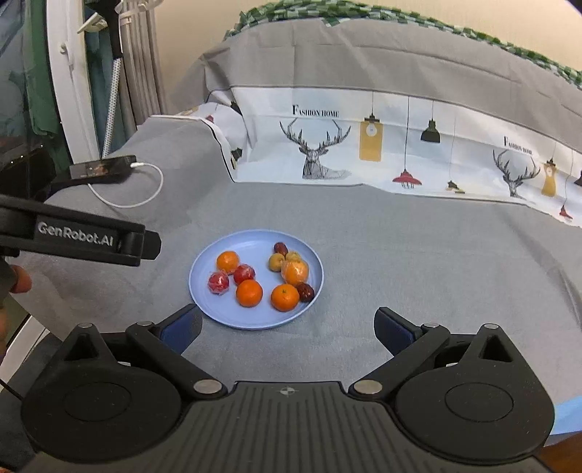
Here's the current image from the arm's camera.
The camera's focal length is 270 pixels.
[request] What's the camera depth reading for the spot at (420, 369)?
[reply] 6.5 cm.
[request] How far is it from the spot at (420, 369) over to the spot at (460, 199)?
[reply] 67.5 cm.
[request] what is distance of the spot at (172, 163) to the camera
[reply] 46.2 cm.
